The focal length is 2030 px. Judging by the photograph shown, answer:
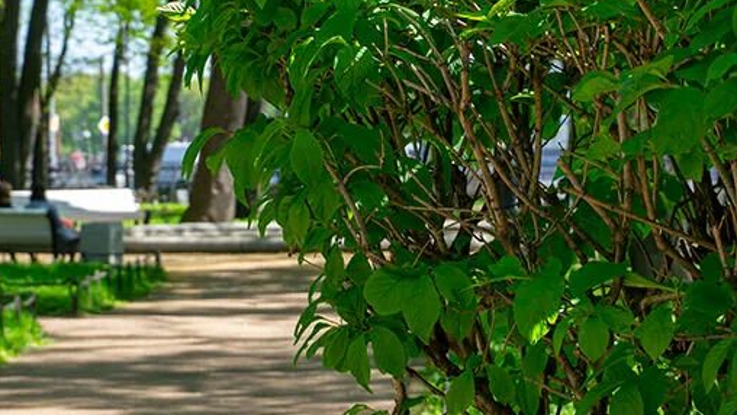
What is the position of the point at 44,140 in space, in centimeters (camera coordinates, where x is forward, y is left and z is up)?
(5421, 870, 181)

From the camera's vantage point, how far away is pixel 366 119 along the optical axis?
406 centimetres

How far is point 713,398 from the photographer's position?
11.9 feet

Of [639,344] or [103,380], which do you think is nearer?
[639,344]

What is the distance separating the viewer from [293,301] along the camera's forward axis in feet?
74.8

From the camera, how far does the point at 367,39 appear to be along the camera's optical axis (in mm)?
3724

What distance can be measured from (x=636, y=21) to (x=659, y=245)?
0.55 meters

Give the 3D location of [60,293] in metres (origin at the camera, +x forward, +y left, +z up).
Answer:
(21.32, 3.25, -0.91)

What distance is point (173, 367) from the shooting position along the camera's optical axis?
51.8 feet

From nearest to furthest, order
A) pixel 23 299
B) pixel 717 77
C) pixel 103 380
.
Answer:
pixel 717 77 → pixel 103 380 → pixel 23 299

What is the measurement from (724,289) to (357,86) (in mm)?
772

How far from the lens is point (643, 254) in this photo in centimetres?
420

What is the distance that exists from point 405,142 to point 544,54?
0.45 meters

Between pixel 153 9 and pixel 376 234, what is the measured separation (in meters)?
0.87

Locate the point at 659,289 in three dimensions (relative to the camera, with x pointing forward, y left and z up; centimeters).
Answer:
(377, -53, -15)

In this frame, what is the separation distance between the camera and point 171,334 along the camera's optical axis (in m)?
18.4

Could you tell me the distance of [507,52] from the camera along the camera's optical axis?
13.2 ft

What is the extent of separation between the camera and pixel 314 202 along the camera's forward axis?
3811 millimetres

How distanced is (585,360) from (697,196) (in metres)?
0.39

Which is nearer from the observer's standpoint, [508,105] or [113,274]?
[508,105]

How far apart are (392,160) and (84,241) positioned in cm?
2336

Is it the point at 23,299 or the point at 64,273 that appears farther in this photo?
the point at 64,273

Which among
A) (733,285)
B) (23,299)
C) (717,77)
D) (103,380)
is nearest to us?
(717,77)
